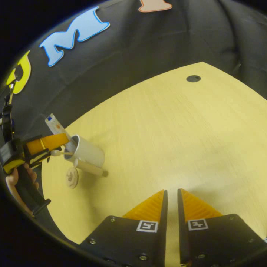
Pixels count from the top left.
The cup seen at (88,154) is at a depth of 31 centimeters.
The camera is separated from pixel (238,164) by 17 centimeters.
The image puts pixel (173,122) at a depth of 32 centimeters.
